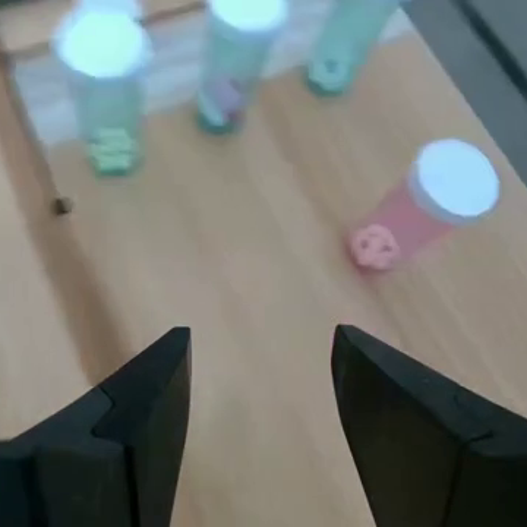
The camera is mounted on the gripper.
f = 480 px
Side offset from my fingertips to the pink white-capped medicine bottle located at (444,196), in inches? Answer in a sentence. The arm's lateral step to align the jaws with the pink white-capped medicine bottle located at (444,196) is 2.2 in to the right.
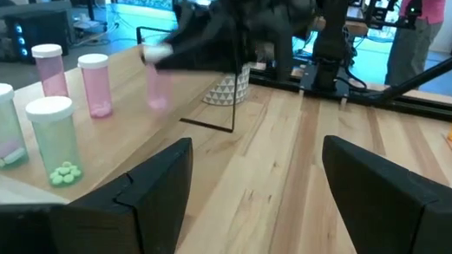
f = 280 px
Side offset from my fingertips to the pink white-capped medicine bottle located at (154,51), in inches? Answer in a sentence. The arm's lateral step to align the jaws with the pink white-capped medicine bottle located at (154,51) is 3.2 in to the left.
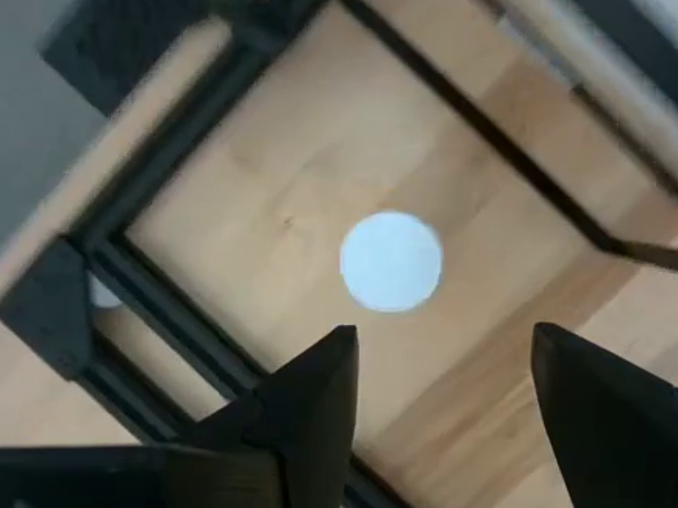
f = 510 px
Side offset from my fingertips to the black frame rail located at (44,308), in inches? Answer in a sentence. The arm's lateral step to align the jaws with the black frame rail located at (44,308) is 8.0 in to the left.
